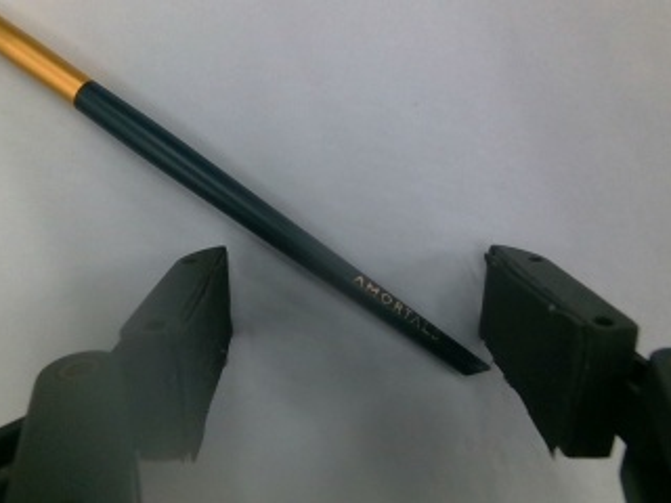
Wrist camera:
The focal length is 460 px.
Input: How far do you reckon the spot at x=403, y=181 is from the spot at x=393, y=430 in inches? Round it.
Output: I'd say 2 inches.
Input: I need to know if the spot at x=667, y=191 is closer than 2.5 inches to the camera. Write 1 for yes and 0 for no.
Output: 0
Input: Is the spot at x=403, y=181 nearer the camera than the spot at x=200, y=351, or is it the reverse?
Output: That's the spot at x=200, y=351.
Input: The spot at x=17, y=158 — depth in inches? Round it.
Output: It's about 4 inches away.
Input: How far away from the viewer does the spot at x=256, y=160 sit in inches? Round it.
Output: Around 4 inches.
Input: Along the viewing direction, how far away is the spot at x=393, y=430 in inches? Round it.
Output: 4 inches.
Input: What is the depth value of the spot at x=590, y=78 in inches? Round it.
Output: The depth is 4 inches.
